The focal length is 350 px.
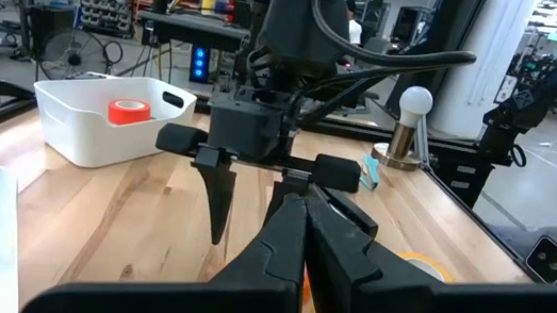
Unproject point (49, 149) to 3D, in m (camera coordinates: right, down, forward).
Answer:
(-0.319, -0.010, 0.470)

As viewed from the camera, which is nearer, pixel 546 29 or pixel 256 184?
pixel 256 184

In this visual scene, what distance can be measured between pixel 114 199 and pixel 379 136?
587 mm

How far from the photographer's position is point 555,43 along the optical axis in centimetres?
348.7

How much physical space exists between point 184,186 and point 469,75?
12.624 feet

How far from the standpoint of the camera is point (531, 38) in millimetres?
3542

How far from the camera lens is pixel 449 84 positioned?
3.68 m

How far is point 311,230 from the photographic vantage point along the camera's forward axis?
0.287 feet

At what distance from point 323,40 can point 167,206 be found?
10.40 inches

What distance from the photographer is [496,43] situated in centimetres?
334.7

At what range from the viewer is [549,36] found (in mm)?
3489

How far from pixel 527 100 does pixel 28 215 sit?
1.05 m

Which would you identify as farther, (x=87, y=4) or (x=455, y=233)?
(x=87, y=4)

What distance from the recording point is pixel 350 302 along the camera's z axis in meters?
0.06

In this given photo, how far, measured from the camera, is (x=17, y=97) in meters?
0.59

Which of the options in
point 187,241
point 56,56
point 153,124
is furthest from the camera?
point 56,56

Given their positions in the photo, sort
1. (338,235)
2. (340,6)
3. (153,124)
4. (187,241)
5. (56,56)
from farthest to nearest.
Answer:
(56,56) > (153,124) > (187,241) > (340,6) > (338,235)

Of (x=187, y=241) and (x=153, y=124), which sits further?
(x=153, y=124)

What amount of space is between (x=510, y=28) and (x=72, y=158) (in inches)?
155.52

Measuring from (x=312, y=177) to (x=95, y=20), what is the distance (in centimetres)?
417.2

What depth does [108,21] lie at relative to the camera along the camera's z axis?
367.8 centimetres

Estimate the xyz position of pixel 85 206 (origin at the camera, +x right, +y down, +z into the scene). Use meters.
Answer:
(-0.209, 0.054, 0.368)

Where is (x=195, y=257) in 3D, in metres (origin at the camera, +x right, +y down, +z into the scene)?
(-0.081, 0.098, 0.334)
